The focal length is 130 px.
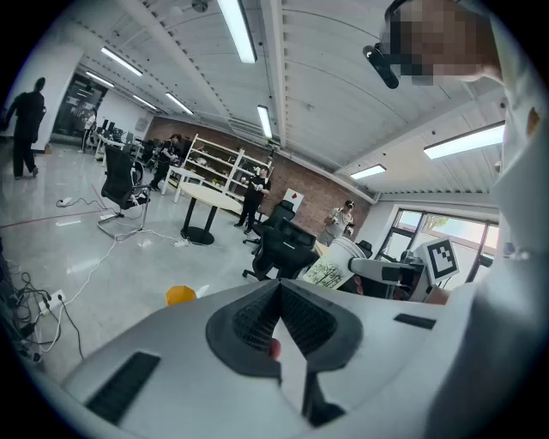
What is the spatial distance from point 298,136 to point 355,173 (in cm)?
179.5

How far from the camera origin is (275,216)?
278.0 cm

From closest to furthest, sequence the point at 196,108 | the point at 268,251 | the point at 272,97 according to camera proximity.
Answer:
the point at 268,251 → the point at 272,97 → the point at 196,108

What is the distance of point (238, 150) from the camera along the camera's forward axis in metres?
3.947

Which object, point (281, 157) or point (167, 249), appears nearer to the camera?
point (167, 249)

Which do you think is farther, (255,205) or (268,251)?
(255,205)

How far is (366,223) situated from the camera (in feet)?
13.797

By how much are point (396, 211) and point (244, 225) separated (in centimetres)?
475.3

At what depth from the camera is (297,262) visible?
108.2 cm

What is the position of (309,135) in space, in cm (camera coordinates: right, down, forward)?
(83.3, -207.2, 289.0)

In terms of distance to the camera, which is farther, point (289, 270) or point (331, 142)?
point (331, 142)

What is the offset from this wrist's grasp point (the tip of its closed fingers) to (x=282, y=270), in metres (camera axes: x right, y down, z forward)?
(0.053, 0.454, 1.060)

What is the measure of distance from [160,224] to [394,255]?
5742 millimetres

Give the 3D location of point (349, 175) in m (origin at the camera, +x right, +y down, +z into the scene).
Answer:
(2.477, -1.413, 3.920)

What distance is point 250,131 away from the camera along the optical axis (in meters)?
3.658

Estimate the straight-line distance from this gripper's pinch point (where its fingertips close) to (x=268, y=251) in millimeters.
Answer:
1095

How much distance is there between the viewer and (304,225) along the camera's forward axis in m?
4.593

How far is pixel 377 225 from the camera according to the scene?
3610 millimetres

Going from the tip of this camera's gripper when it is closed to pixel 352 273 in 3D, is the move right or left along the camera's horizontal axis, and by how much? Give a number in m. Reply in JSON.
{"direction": "right", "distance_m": 0.115}

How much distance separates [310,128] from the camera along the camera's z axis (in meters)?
2.595

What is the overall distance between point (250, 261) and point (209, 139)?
4980 mm

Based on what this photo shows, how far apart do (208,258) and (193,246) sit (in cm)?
31.4

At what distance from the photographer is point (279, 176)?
4440 millimetres

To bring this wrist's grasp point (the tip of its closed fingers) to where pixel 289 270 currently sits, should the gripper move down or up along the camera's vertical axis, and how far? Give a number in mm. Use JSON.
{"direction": "down", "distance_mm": 457}

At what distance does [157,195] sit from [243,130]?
3.129m

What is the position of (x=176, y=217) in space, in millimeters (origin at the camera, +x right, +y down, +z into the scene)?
(-1910, 6, 2117)

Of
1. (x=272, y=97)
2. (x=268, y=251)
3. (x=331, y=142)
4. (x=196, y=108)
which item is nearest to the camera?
(x=268, y=251)
